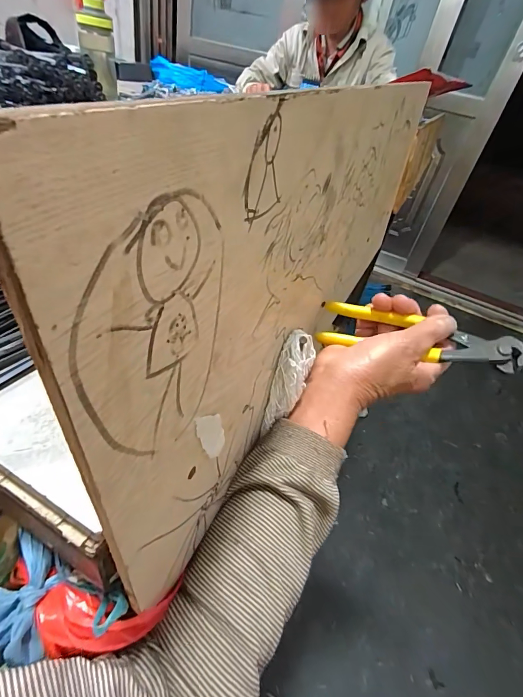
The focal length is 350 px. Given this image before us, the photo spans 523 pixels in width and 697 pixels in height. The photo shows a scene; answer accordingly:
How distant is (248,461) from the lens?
0.914 feet

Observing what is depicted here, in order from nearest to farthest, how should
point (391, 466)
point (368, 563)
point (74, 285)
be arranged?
1. point (74, 285)
2. point (368, 563)
3. point (391, 466)

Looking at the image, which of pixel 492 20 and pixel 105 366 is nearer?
pixel 105 366

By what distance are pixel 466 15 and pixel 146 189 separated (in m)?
2.086

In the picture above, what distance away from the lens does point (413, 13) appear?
4.748 ft

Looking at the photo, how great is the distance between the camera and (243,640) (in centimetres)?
22.8

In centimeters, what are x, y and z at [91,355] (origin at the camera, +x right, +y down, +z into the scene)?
(-4.2, 0.2, 8.7)

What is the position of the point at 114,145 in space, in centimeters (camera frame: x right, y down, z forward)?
(-3.0, -4.1, 6.9)

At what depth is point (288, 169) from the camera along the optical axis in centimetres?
15.6

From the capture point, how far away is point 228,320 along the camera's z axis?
15.7cm

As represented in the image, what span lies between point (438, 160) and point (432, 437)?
139.9 centimetres

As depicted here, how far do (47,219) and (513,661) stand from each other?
44.74 inches

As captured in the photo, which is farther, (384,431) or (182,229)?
(384,431)

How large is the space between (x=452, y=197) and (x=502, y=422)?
1.197 m

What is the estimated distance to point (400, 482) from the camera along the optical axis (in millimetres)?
1054

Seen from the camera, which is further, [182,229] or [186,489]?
[186,489]

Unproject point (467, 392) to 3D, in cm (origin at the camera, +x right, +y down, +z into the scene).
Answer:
(79.1, 16.6, 139.1)

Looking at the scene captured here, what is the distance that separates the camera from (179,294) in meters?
0.113

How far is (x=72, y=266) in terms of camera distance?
0.072 meters

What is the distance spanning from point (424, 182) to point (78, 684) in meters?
2.186

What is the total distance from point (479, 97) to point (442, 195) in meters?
0.440

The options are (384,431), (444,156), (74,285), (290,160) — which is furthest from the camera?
(444,156)

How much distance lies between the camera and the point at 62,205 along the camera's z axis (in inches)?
2.53
